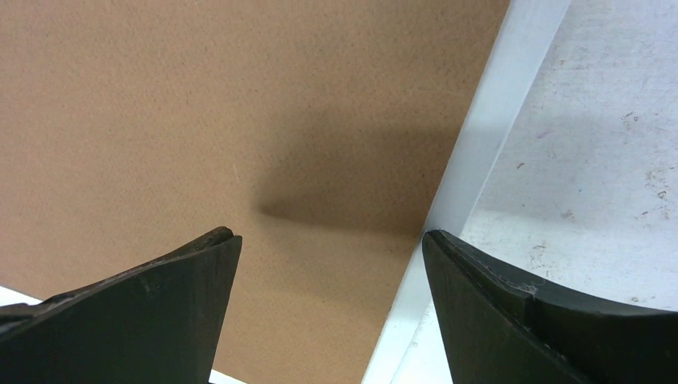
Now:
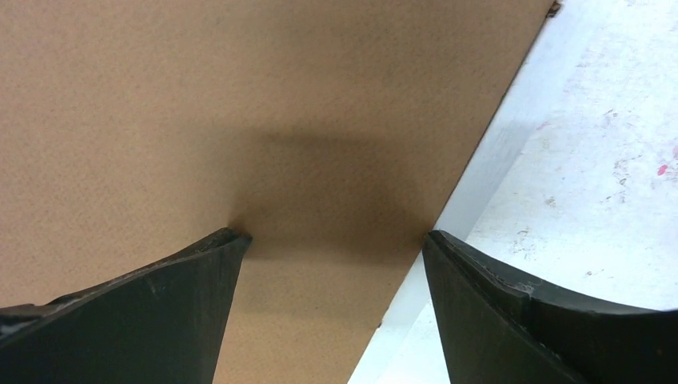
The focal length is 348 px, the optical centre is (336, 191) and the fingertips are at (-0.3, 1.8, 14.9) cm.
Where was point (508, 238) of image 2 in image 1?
[523, 253]
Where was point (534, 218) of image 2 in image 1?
[551, 233]
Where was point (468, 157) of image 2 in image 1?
[447, 158]
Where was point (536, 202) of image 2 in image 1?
[550, 215]
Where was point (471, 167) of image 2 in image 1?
[452, 170]
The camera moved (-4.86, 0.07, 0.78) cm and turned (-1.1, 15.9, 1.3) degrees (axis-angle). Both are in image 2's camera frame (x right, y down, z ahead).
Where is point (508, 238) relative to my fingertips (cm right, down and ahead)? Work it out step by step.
In image 1: (523, 253)
Lens distortion: small
Corrected for the turn = (523, 253) rotated by (1.1, -15.9, -1.3) degrees = (413, 238)
Disparity in x = 413 − 508 = -95 px
Pixels from centre = 413 − 336 = 77 px
Depth = (focal length × move right − pixels from centre × move ahead) / disparity = (348 × (-4.86) − 77 × 0.78) / (-95) = (-1691.28 − 60.06) / (-95) = -1751.34 / (-95) = 18.4 cm
Right of the camera = (x − centre x) × depth / focal length = (508 − 336) × 18.4 / 348 = 9.1 cm
Down from the camera = (y − centre y) × depth / focal length = (238 − 191) × 18.4 / 348 = 2.5 cm
From the fingertips = (right, down, depth) − fingertips = (9.1, 2.5, 18.4) − (-0.3, 1.8, 14.9) = (9.4, 0.7, 3.5) cm
Between the fingers? no
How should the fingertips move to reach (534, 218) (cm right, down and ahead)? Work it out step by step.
In image 1: (551, 233)
Lens distortion: small
Corrected for the turn = (551, 233) rotated by (1.1, -15.9, -1.3) degrees = (435, 218)
Disparity in x = 435 − 534 = -99 px
Pixels from centre = 435 − 336 = 99 px
Depth = (focal length × move right − pixels from centre × move ahead) / disparity = (348 × (-4.86) − 99 × 0.78) / (-99) = (-1691.28 − 77.22) / (-99) = -1768.5 / (-99) = 17.9 cm
Right of the camera = (x − centre x) × depth / focal length = (534 − 336) × 17.9 / 348 = 10.2 cm
Down from the camera = (y − centre y) × depth / focal length = (218 − 191) × 17.9 / 348 = 1.4 cm
From the fingertips = (right, down, depth) − fingertips = (10.2, 1.4, 17.9) − (-0.3, 1.8, 14.9) = (10.5, -0.4, 3.0) cm
Between the fingers? no
